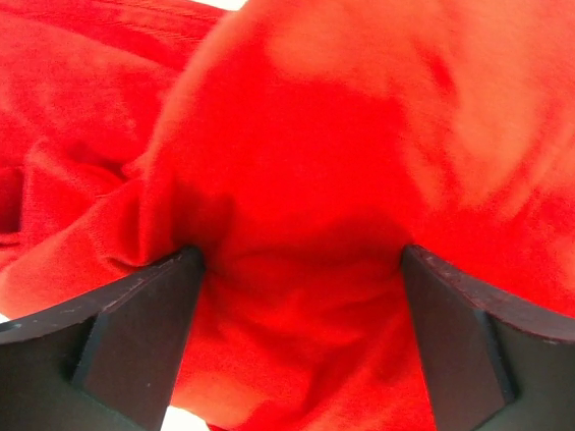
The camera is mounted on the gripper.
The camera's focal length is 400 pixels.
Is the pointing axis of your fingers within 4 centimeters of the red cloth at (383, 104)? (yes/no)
No

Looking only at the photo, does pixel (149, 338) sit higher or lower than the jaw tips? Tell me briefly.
In the photo, pixel (149, 338) appears lower than the jaw tips.

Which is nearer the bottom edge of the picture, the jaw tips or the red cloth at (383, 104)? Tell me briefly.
The jaw tips are nearer the bottom of the picture than the red cloth at (383, 104).

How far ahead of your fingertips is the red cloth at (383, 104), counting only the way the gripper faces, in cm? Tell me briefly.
To be level with the red cloth at (383, 104), the gripper must still advance 2.4 centimeters.

